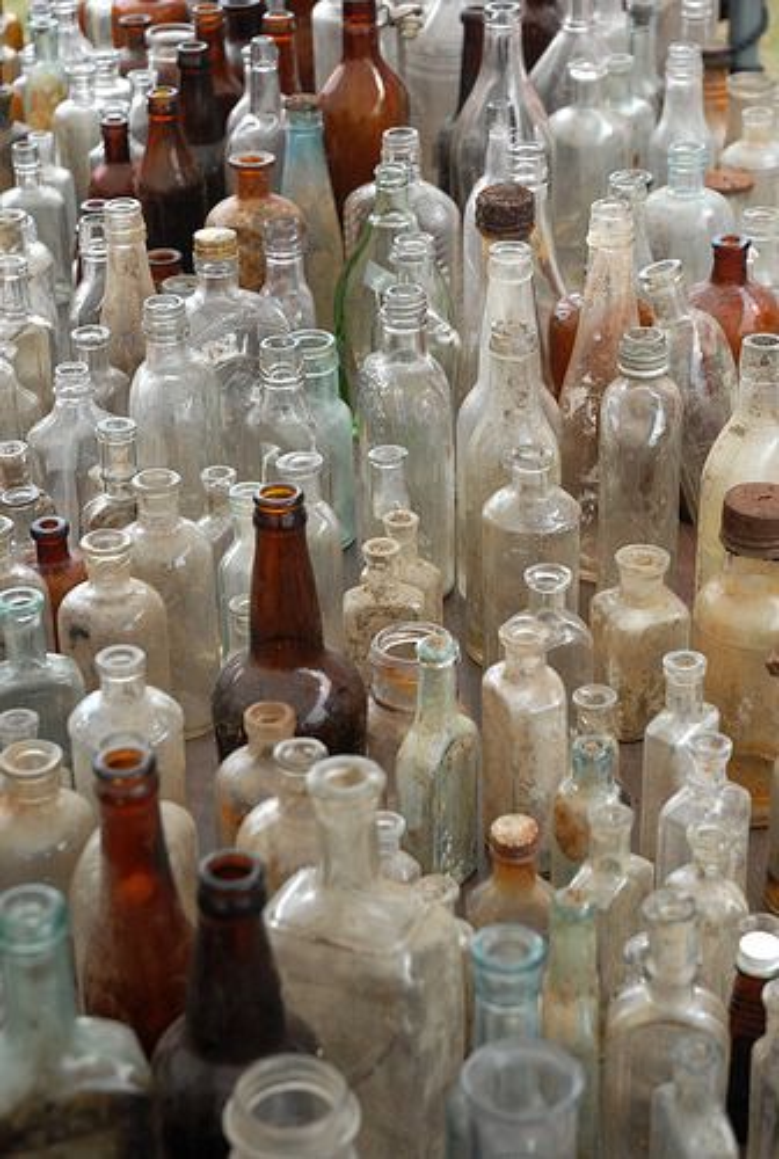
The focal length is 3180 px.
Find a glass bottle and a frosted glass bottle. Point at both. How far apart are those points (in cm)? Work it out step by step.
Glass bottle: pixel (597, 362), depth ≈ 189.3 cm
Frosted glass bottle: pixel (413, 420), depth ≈ 186.1 cm
Gap in the image plane ≈ 11.5 cm
Depth gap = 189.3 − 186.1 = 3.2 cm
Distance = √(gap in the image plane² + depth gap²) = √(11.5² + 3.2²) = 11.9 cm
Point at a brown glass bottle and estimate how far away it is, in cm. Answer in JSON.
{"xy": [135, 905], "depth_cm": 140.6}
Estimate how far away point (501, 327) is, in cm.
180.4
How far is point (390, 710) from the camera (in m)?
1.65
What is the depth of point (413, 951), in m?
1.40
